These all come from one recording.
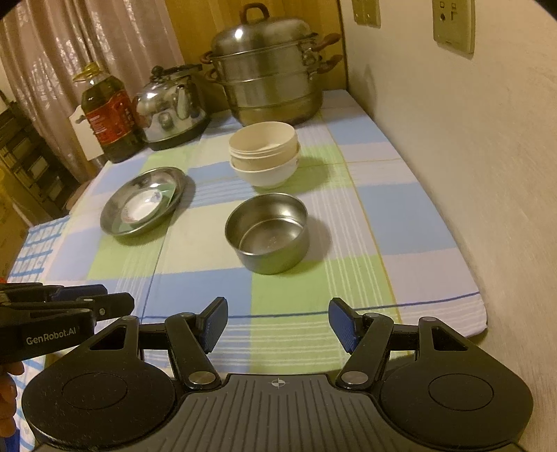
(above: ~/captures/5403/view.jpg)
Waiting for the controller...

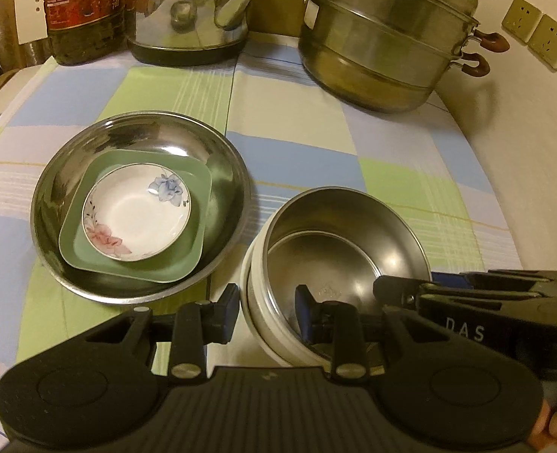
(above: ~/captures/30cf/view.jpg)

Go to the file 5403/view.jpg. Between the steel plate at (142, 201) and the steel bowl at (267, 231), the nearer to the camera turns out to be the steel bowl.
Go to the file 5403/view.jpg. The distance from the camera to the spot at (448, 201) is 336 mm.
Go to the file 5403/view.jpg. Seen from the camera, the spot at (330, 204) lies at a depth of 415 mm.
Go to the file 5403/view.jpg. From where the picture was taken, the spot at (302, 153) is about 531 mm away.
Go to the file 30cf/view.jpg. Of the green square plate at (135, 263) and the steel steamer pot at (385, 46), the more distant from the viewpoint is the steel steamer pot.
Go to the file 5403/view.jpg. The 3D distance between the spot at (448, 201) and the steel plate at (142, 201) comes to 596 mm.
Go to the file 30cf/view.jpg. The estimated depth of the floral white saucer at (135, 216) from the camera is 240 mm.
